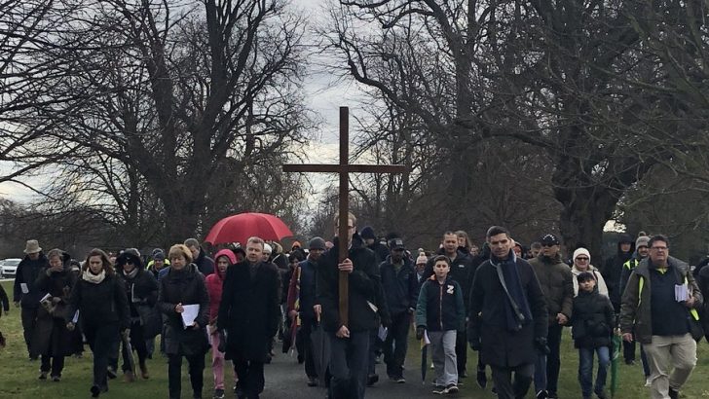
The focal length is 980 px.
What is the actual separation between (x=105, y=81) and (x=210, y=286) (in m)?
2.86

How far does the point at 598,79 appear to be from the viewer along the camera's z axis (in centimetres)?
1738

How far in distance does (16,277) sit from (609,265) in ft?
31.7

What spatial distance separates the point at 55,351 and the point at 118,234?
57.2ft

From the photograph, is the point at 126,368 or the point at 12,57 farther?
the point at 126,368

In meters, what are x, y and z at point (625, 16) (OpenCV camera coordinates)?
(3.98, -2.70, 14.39)

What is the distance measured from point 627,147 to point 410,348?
17.8 feet

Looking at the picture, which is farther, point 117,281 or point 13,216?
point 13,216

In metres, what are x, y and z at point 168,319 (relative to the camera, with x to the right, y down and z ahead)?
(-2.04, 1.33, 10.80)

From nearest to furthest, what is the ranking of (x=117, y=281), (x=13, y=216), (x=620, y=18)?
(x=117, y=281)
(x=620, y=18)
(x=13, y=216)

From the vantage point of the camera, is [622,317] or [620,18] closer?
[622,317]

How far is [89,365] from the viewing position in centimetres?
1512

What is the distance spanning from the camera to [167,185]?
96.3 feet

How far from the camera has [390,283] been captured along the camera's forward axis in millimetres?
13312

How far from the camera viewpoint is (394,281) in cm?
1334

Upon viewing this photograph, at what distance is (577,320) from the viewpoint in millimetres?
11117

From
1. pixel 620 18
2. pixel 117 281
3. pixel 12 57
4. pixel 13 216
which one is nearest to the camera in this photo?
pixel 12 57

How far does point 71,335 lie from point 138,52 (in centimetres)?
410

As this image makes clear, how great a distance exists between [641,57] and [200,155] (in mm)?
17366

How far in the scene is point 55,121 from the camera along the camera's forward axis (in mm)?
9891

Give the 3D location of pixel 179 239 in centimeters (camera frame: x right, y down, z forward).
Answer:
(-541, 125, 3033)

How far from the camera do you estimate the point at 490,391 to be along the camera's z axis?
12.0 metres

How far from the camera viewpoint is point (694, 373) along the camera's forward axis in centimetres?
1369
